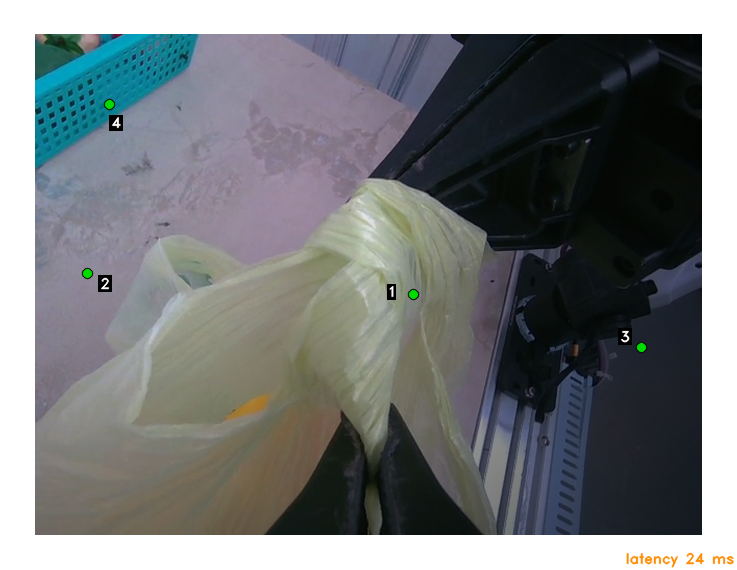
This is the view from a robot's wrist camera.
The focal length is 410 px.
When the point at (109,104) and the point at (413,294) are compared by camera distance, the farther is the point at (109,104).
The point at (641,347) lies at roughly 0.54 m from the camera.
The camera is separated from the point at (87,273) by 0.36 m.
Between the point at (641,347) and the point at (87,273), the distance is 0.66 m.
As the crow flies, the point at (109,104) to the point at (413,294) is 0.45 m.
